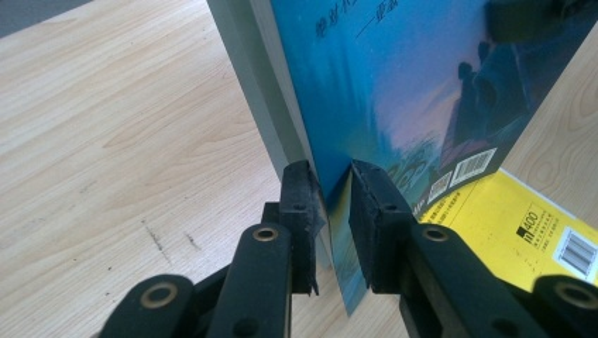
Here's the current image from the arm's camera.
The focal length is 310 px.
Q: What is the true 3D distance from the cover at pixel [395, 90] to pixel [370, 152]? Give it in mm. Digits only.
A: 25
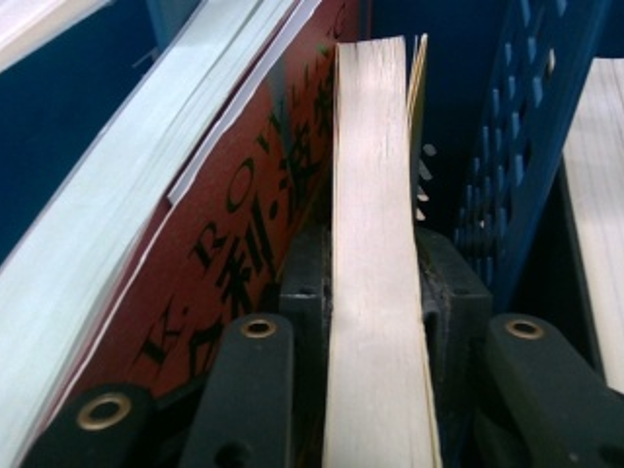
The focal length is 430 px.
Q: What is the true 3D distance from pixel [158, 22] to the red-covered book at pixel [238, 215]? Give it in mm. Digits only.
A: 43
